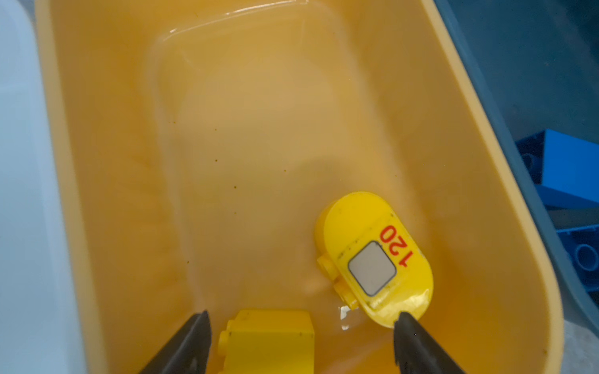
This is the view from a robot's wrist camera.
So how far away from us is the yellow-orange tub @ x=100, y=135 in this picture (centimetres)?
~11.4 centimetres

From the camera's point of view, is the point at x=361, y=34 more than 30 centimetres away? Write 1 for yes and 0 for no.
0

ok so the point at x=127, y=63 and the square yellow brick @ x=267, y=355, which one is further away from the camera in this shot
the point at x=127, y=63

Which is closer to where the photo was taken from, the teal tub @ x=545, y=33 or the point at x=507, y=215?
the point at x=507, y=215

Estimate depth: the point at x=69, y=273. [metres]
~0.091 metres

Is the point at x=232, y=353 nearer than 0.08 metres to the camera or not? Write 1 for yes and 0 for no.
0

